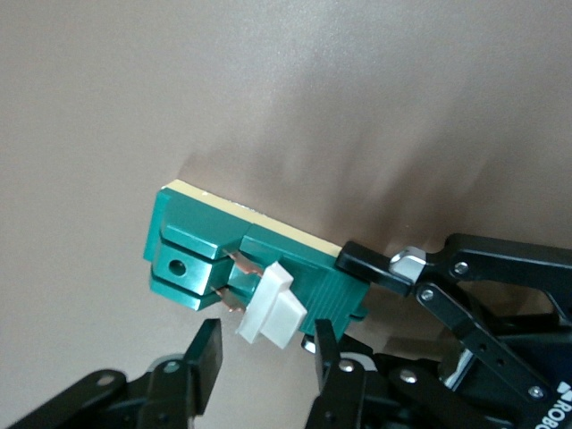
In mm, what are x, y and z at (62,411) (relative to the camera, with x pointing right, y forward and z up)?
(-63, 95, -54)

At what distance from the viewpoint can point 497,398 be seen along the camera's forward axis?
150mm

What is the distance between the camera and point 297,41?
16.3 centimetres

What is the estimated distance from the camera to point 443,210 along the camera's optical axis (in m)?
0.18

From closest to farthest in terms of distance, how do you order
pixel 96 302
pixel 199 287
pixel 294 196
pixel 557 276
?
1. pixel 557 276
2. pixel 199 287
3. pixel 294 196
4. pixel 96 302

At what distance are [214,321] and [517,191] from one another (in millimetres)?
160

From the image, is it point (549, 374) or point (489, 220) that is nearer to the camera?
point (549, 374)

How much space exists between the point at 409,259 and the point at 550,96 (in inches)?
3.87

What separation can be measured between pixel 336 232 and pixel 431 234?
0.05m

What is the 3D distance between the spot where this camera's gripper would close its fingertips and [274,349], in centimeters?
6.8

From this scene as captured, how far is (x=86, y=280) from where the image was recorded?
0.23 metres

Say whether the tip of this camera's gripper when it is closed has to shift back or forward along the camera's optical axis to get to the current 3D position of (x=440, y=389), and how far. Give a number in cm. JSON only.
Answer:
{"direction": "back", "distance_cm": 6.2}

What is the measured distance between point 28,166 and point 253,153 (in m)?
0.14

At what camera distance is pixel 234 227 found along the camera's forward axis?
0.559ft

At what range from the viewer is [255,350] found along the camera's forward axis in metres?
0.23

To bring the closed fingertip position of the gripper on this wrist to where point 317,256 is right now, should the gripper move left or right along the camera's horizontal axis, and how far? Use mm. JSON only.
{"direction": "right", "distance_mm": 25}

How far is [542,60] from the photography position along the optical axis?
0.15 m

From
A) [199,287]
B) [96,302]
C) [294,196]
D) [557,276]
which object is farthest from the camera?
[96,302]

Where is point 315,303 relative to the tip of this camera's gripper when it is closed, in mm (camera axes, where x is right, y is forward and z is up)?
(24, 9, 16)

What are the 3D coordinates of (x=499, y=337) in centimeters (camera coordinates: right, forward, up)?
(8.9, 14.4, -5.1)

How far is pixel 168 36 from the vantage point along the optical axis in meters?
0.17

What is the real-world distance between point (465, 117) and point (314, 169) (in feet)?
0.25

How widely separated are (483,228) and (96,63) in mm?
221

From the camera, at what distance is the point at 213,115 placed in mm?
181

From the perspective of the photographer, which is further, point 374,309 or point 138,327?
point 138,327

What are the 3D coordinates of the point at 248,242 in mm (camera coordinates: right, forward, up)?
(-19, 167, -13)

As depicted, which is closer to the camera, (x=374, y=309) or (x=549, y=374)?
(x=549, y=374)
